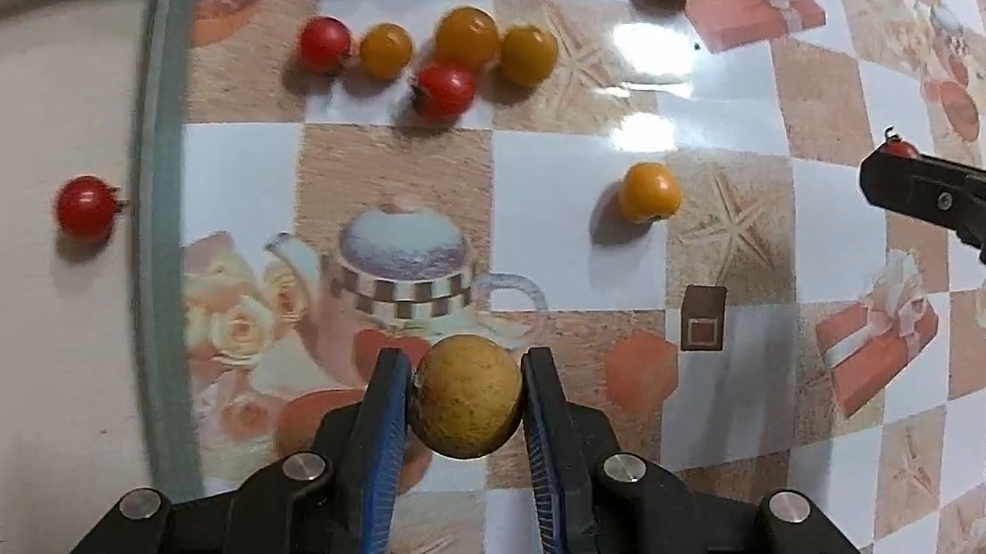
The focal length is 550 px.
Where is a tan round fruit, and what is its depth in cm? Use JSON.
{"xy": [462, 403], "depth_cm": 10.4}
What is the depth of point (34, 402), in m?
0.146
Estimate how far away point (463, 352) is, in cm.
11.0
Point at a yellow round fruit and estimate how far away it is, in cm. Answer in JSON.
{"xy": [527, 49], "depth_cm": 18.1}
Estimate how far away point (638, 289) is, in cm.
19.1
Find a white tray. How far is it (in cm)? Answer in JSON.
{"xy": [65, 403], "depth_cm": 14.9}
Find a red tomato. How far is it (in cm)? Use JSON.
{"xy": [86, 208], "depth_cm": 14.5}
